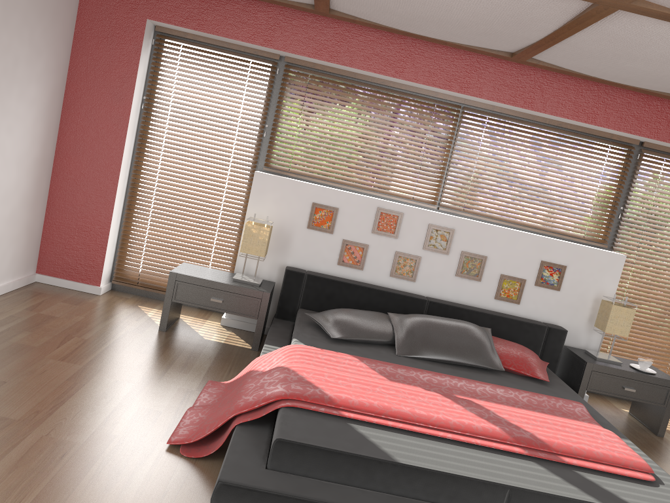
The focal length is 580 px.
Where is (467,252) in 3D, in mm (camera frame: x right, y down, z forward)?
(1006, 7, 4407)

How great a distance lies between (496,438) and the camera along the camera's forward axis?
256 centimetres

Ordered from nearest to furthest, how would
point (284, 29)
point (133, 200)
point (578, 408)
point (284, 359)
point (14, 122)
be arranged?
1. point (284, 359)
2. point (578, 408)
3. point (14, 122)
4. point (284, 29)
5. point (133, 200)

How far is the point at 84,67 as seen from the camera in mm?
4274

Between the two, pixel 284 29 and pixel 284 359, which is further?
pixel 284 29

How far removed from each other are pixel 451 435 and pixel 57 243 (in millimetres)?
3377

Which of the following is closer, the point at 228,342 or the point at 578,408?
the point at 578,408

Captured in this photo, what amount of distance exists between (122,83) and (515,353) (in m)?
3.40

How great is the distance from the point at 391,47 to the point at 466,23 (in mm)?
1016

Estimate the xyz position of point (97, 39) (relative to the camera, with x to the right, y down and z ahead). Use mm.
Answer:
(-1737, -1550, 4248)

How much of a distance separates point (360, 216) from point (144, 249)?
1788mm

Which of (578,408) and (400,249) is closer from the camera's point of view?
(578,408)

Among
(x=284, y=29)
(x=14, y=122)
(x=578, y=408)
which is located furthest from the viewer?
(x=284, y=29)

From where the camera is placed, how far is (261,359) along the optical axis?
10.5 feet

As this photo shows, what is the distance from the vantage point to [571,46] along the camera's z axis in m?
3.46

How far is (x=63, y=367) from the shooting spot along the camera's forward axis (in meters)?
3.08

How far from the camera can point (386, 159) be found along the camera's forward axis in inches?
181

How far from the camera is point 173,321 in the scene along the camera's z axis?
13.7 ft

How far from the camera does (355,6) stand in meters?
3.66

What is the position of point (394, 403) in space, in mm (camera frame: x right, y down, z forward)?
(269, 692, 2640)

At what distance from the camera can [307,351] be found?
318 centimetres

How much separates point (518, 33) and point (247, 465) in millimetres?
2795

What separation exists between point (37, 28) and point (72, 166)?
1014 millimetres
